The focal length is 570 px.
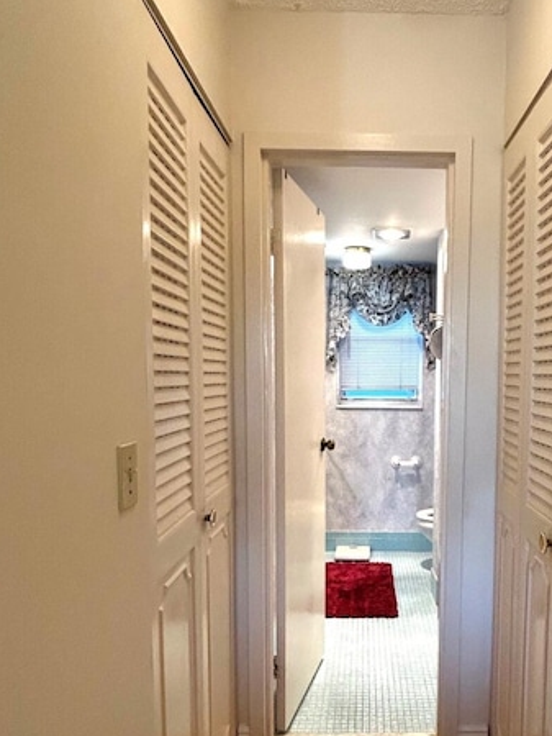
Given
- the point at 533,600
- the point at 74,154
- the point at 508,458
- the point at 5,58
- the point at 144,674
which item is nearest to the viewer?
the point at 5,58

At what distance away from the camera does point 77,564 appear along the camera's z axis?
0.87m

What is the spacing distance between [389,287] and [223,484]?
2975 mm

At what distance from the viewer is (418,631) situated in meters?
2.74

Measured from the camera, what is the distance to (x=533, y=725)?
1.28m

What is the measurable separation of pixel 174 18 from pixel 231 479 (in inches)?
47.7

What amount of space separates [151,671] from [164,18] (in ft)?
4.34

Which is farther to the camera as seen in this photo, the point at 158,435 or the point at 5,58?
the point at 158,435

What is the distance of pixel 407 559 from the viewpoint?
161 inches

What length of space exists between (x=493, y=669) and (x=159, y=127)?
1807mm

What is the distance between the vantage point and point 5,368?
721 millimetres

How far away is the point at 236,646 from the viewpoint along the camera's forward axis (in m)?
1.87

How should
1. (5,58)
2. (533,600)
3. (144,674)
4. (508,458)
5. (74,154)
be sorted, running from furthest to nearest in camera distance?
(508,458)
(533,600)
(144,674)
(74,154)
(5,58)

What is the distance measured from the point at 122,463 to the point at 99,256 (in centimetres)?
34

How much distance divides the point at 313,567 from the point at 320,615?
0.89ft

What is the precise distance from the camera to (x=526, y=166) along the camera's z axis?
60.3 inches

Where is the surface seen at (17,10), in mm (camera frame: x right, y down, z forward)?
(-288, -409, 780)

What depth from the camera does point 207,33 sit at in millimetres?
1657

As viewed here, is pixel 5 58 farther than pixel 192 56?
No

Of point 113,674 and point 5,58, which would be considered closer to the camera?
point 5,58

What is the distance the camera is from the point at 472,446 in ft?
5.79

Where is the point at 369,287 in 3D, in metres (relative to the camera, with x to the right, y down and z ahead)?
(0.75, -0.59, 4.41)

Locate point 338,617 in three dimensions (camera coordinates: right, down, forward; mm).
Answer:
(351, 1365, 2980)
